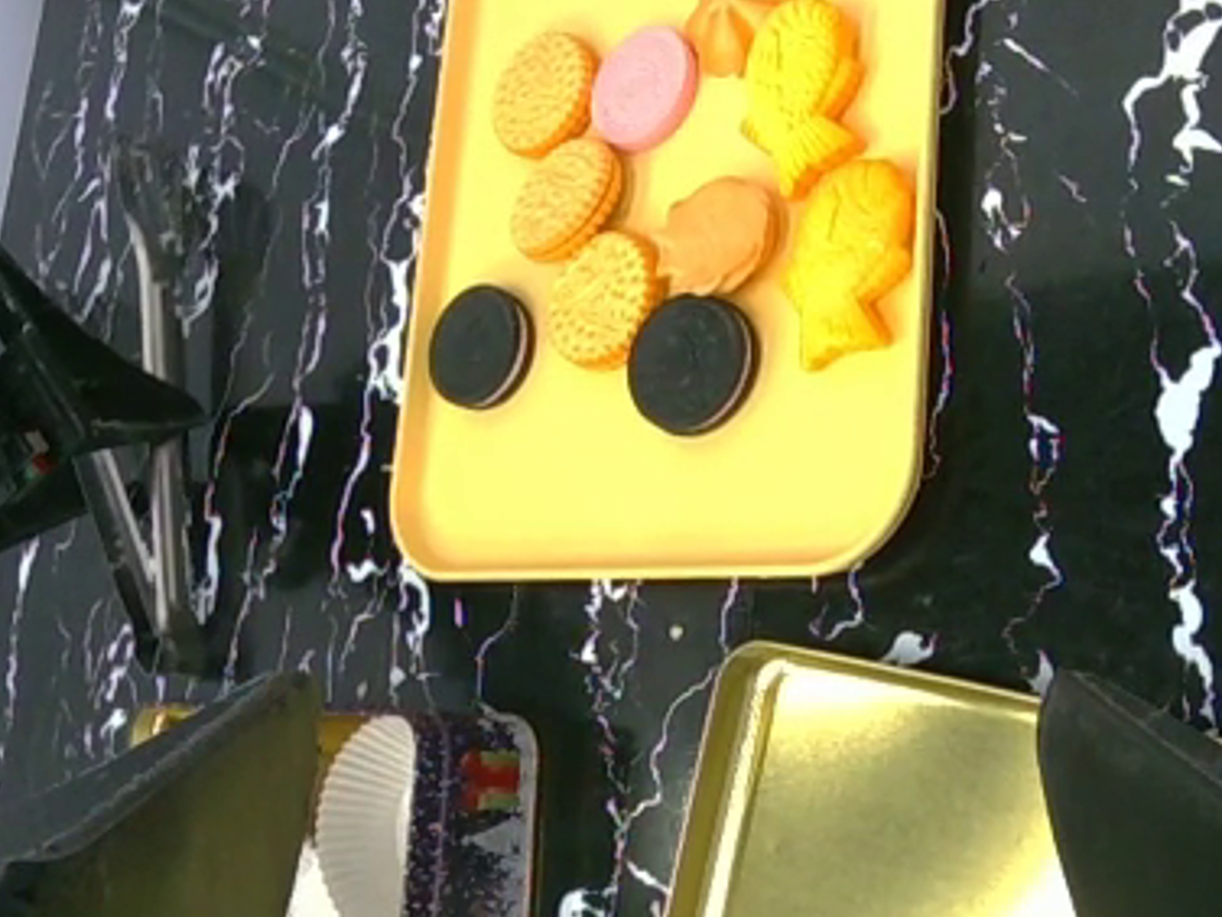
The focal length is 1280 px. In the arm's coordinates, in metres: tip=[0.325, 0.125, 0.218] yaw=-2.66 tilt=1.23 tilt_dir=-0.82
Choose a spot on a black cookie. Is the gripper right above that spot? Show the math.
Black cookie: at (693, 356)
Spot straight below the gripper: (1196, 790)
Offset right in the image ≈ -0.136 m
Offset up in the image ≈ 0.142 m
Image right, in the arm's axes = (cos(yaw), sin(yaw)) = (cos(-2.66), sin(-2.66)) = (-0.886, -0.463)
Image up, in the arm's axes = (-sin(yaw), cos(yaw)) = (0.463, -0.886)
Move = offset right × image right + offset up × image up = -0.136 × (-0.886, -0.463) + 0.142 × (0.463, -0.886) = (0.186, -0.063) m
New position = tip + move = (0.325, 0.125) + (0.186, -0.063) = (0.511, 0.062) m
Length of the move = √(0.186² + (-0.063)²) = 0.196 m
Lined up (within 0.02 m)? 0.196 ≥ 0.02, so no
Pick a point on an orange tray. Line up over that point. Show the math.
Orange tray: at (557, 486)
Spot straight below the gripper: (1196, 790)
Offset right in the image ≈ -0.205 m
Offset up in the image ≈ 0.115 m
Image right, in the arm's axes = (cos(yaw), sin(yaw)) = (cos(-2.66), sin(-2.66)) = (-0.886, -0.463)
Image up, in the arm's axes = (-sin(yaw), cos(yaw)) = (0.463, -0.886)
Move = offset right × image right + offset up × image up = -0.205 × (-0.886, -0.463) + 0.115 × (0.463, -0.886) = (0.235, -0.007) m
New position = tip + move = (0.325, 0.125) + (0.235, -0.007) = (0.560, 0.118) m
Length of the move = √(0.235² + (-0.007)²) = 0.235 m
Lined up already (within 0.02 m)? 0.235 ≥ 0.02, so no
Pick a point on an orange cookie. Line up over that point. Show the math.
Orange cookie: at (606, 291)
Spot straight below the gripper: (1196, 790)
Offset right in the image ≈ -0.171 m
Offset up in the image ≈ 0.174 m
Image right, in the arm's axes = (cos(yaw), sin(yaw)) = (cos(-2.66), sin(-2.66)) = (-0.886, -0.463)
Image up, in the arm's axes = (-sin(yaw), cos(yaw)) = (0.463, -0.886)
Move = offset right × image right + offset up × image up = -0.171 × (-0.886, -0.463) + 0.174 × (0.463, -0.886) = (0.232, -0.075) m
New position = tip + move = (0.325, 0.125) + (0.232, -0.075) = (0.557, 0.050) m
Length of the move = √(0.232² + (-0.075)²) = 0.244 m
Lined up already (within 0.02 m)? 0.244 ≥ 0.02, so no
